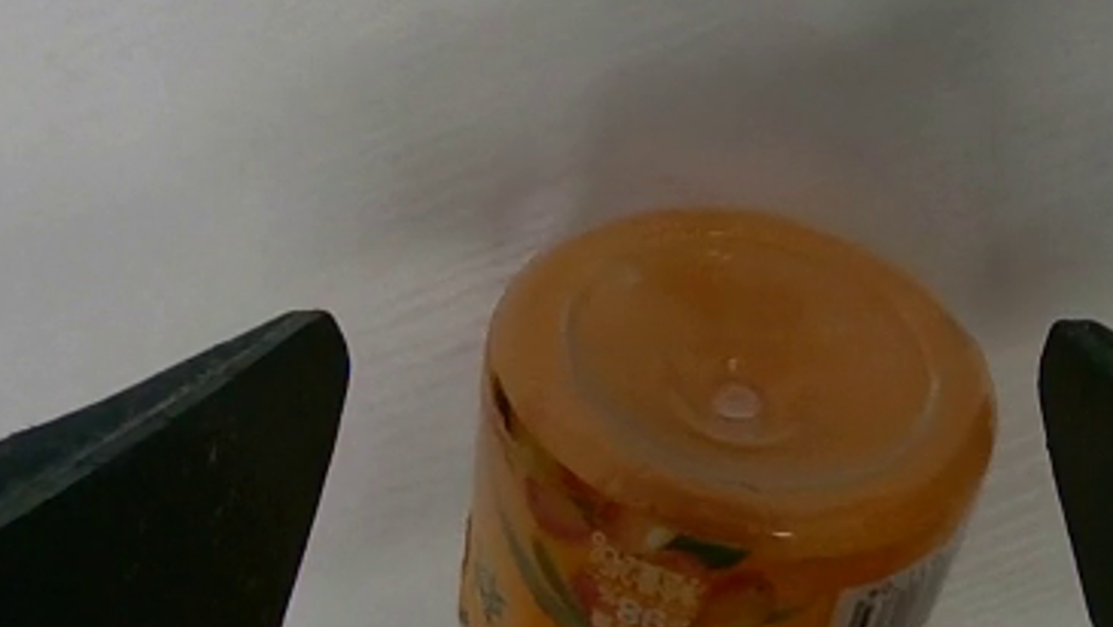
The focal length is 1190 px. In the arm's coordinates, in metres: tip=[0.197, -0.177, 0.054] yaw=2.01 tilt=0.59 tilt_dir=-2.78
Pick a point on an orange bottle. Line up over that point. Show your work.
Orange bottle: pixel (737, 430)
Spot straight below the gripper: (691, 340)
Offset right in the picture ≈ 0.005 m
Offset up in the picture ≈ -0.002 m
Picture right, in the arm's axes = (cos(yaw), sin(yaw)) = (cos(2.01), sin(2.01)) = (-0.425, 0.905)
Picture up, in the arm's axes = (-sin(yaw), cos(yaw)) = (-0.905, -0.425)
Move = offset right × picture right + offset up × picture up = 0.005 × (-0.425, 0.905) + (-0.002) × (-0.905, -0.425) = (0.000, 0.005) m
Goal = tip + move = (0.197, -0.177) + (0.000, 0.005) = (0.197, -0.172) m
Length of the move = √(0.000² + 0.005²) = 0.005 m
Already lined up (within 0.02 m)? 0.005 < 0.02, so yes
